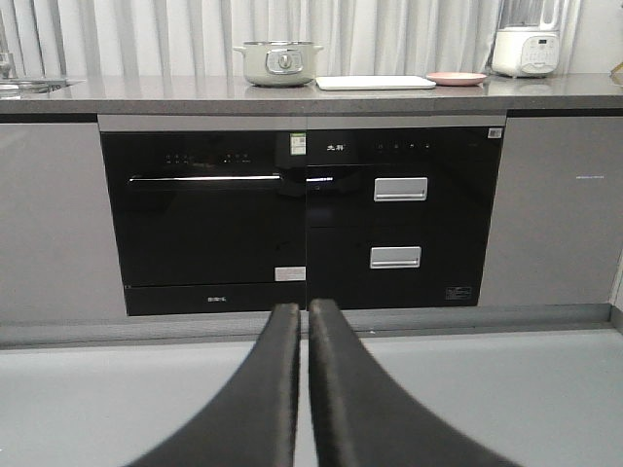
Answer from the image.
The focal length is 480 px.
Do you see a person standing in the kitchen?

No, there's nobody in view.

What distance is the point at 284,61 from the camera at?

~1.52 m.

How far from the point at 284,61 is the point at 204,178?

~0.45 m.

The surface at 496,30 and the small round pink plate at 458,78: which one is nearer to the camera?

The small round pink plate at 458,78.

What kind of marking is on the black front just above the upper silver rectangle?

Small white lettering

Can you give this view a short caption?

Kitchen counter with black built-in appliances

